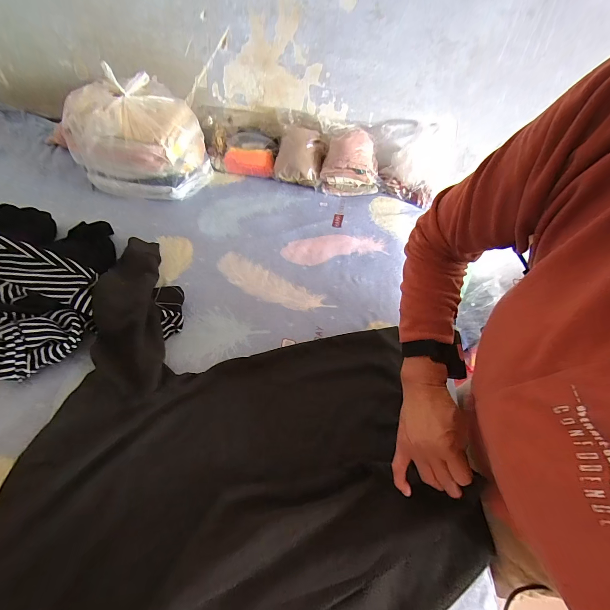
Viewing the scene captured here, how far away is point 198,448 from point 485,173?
1.701 ft

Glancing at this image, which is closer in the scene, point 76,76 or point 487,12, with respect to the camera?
point 487,12

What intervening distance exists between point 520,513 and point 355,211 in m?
0.85

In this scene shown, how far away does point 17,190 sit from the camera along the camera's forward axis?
89.5cm

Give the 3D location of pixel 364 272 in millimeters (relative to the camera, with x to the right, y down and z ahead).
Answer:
(152, -87, 783)

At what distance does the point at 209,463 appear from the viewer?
0.45 meters

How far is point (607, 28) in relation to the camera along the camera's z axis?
820 mm

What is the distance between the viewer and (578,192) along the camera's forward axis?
0.22 m

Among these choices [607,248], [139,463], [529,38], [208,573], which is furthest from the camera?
[529,38]

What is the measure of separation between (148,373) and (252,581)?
0.32m

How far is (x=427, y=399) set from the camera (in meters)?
0.41

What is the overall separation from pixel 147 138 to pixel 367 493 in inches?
39.77

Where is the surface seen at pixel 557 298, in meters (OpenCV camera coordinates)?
(0.191, -0.006, 0.235)

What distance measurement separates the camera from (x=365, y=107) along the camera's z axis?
100.1 cm

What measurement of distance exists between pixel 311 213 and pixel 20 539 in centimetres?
90.1

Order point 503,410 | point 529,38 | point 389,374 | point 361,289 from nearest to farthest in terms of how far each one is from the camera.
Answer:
1. point 503,410
2. point 389,374
3. point 361,289
4. point 529,38

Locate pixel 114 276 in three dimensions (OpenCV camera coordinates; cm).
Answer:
(-42.5, -6.6, 64.8)

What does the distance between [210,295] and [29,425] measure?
378 millimetres

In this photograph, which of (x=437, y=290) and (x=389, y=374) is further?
(x=389, y=374)

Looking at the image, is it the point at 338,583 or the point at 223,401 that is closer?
the point at 338,583

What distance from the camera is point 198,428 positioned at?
477mm

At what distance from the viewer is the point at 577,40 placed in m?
0.83

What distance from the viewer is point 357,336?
0.63 meters
